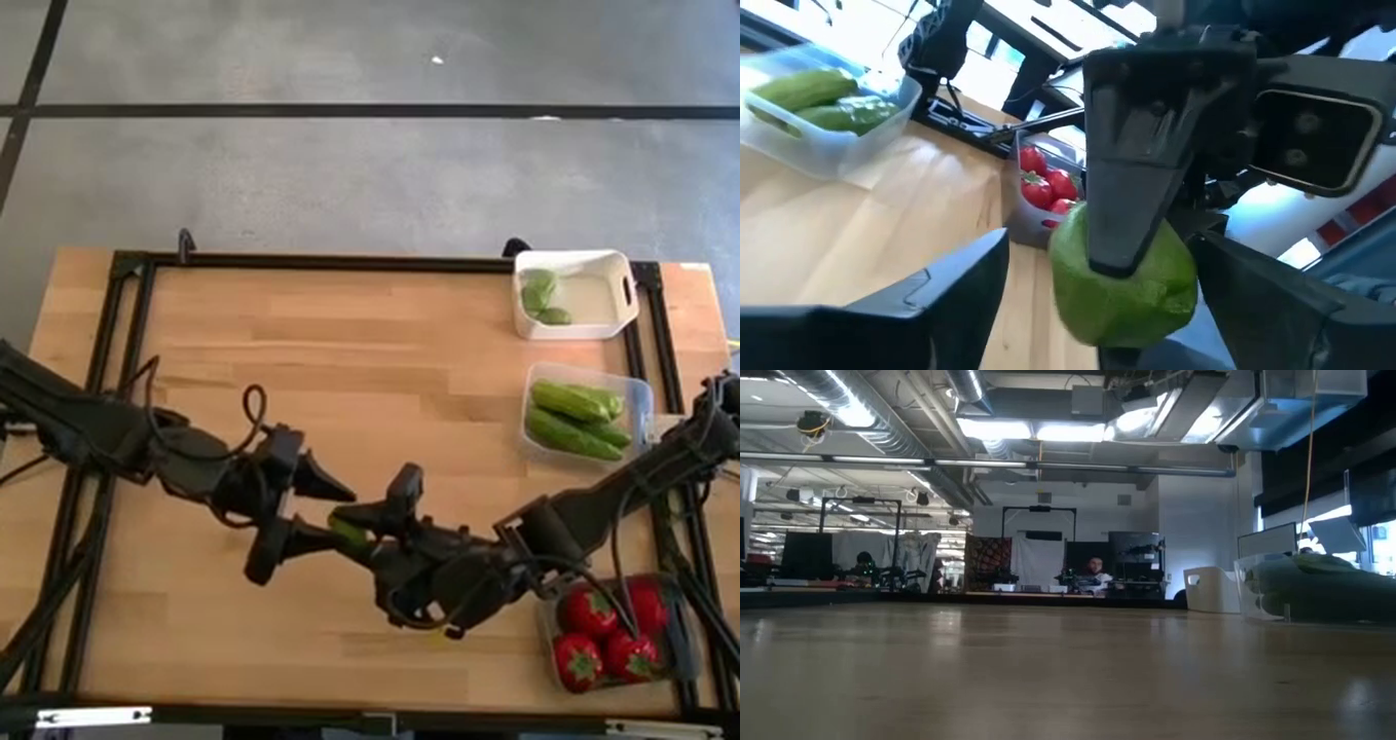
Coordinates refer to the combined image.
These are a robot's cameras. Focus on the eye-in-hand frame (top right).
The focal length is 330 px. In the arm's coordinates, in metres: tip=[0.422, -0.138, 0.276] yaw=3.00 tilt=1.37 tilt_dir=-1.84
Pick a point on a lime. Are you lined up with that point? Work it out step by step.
Lime: pixel (1124, 277)
Going straight down, the gripper lands at: (1101, 246)
Error right in the image ≈ -0.002 m
Error up in the image ≈ -0.021 m
Image right, in the arm's axes = (cos(yaw), sin(yaw)) = (cos(3.00), sin(3.00)) = (-0.990, 0.141)
Image up, in the arm's axes = (-sin(yaw), cos(yaw)) = (-0.141, -0.990)
Move = error right × image right + error up × image up = -0.002 × (-0.990, 0.141) + (-0.021) × (-0.141, -0.990) = (0.005, 0.021) m
Target = tip + move = (0.422, -0.138) + (0.005, 0.021) = (0.427, -0.117) m
Distance to move = √(0.005² + 0.021²) = 0.022 m
Lined up (within 0.02 m)? 0.022 ≥ 0.02, so no
